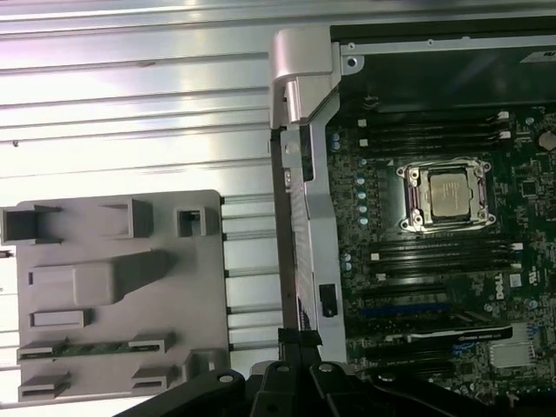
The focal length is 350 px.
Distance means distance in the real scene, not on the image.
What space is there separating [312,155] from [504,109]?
0.27 m

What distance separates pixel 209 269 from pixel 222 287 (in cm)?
2.3

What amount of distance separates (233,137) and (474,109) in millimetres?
261

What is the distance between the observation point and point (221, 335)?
0.36 m

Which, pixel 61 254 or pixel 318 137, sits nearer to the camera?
pixel 318 137

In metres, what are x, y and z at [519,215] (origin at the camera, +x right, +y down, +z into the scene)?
(0.260, 0.002, 0.363)

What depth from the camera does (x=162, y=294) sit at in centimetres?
36.4

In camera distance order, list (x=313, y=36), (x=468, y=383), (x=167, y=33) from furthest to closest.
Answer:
(x=167, y=33)
(x=468, y=383)
(x=313, y=36)

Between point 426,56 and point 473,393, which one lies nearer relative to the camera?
point 426,56

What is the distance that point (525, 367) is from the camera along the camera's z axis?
14.09 inches

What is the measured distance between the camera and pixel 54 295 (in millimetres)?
359

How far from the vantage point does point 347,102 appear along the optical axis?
0.32 metres

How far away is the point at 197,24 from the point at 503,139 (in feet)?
1.15

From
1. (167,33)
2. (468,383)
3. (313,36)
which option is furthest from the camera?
(167,33)

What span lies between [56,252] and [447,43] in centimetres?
40.1

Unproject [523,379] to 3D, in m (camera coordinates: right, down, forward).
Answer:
(0.259, 0.174, 0.358)

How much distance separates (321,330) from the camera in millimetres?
205

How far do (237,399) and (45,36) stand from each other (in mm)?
446

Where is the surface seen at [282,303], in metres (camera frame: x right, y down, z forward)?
(0.006, 0.093, 0.356)

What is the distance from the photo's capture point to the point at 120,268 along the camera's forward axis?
242 mm

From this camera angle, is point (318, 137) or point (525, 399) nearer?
point (318, 137)

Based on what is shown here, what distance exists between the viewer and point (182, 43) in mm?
381

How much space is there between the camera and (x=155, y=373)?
343 mm
